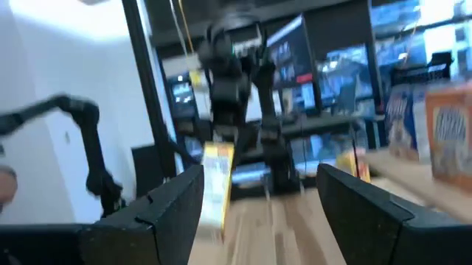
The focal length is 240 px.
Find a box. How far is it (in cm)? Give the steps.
Pixel: (450, 102)
Edges: (449, 90), (449, 182)
Apparent size = 182 - 90 = 92 px
Actual size ~ 11.5 cm
Distance from the camera = focal length * actual size / apparent size = 240 * 11.5 / 92 = 30.0 cm
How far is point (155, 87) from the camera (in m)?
0.76
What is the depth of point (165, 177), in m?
0.79
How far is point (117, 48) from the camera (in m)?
3.44
